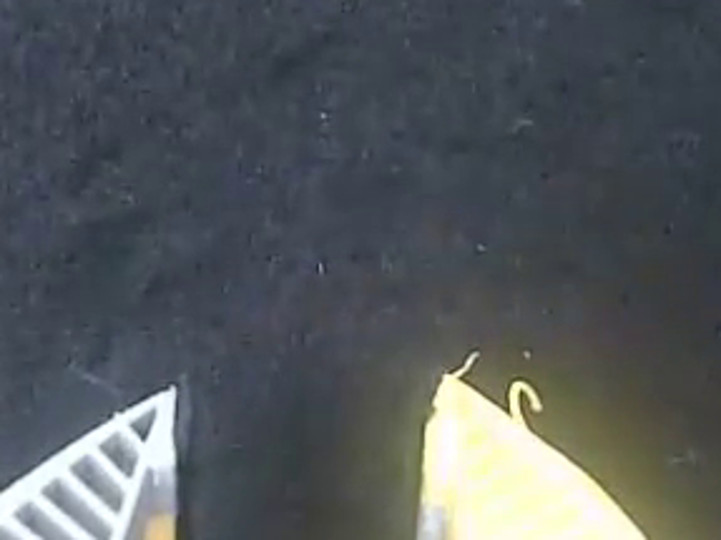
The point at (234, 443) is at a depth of 16.3 cm.
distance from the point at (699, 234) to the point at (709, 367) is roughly 2.2 cm
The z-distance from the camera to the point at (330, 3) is 18.4 cm.
